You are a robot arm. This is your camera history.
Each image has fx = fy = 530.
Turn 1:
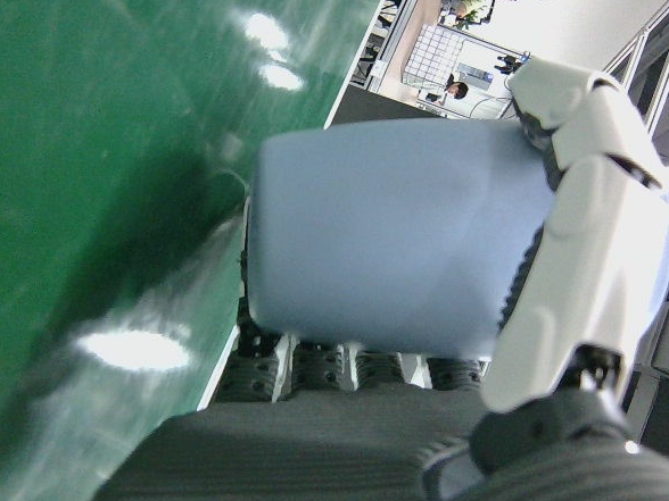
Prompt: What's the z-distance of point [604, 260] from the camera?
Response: approx. 7.9 cm

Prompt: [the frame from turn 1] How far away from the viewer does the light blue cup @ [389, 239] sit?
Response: approx. 12.7 cm

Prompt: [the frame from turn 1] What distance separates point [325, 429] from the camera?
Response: approx. 8.6 cm

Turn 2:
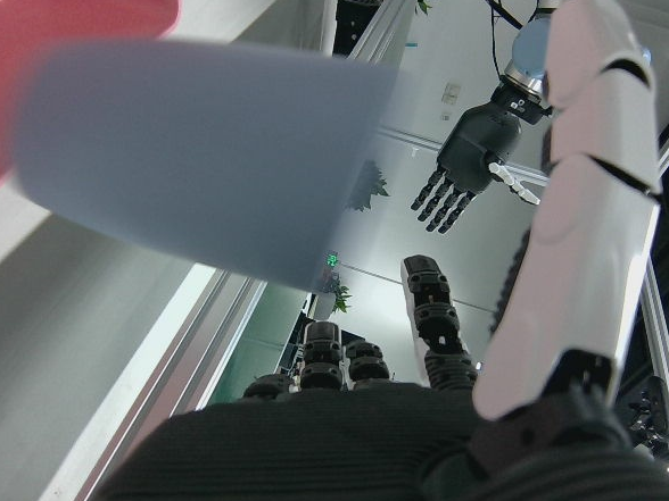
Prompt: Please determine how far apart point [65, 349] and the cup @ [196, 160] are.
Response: approx. 46.7 cm

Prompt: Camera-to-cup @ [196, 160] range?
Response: approx. 17.9 cm

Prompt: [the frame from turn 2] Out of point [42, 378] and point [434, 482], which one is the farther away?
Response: point [42, 378]

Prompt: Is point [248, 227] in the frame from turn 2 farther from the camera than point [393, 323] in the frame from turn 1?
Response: yes

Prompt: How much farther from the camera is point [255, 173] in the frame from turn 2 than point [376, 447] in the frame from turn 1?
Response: 9.4 cm

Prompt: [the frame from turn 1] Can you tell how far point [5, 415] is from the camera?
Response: approx. 9.8 cm

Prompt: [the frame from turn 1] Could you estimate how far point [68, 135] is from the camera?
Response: approx. 8.0 cm

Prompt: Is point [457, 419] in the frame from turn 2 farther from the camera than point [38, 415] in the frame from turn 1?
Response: no

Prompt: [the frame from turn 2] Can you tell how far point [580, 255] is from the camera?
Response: approx. 7.9 cm

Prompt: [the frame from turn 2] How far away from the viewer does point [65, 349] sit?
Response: approx. 55.7 cm

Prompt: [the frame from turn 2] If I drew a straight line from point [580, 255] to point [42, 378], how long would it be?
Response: approx. 57.8 cm

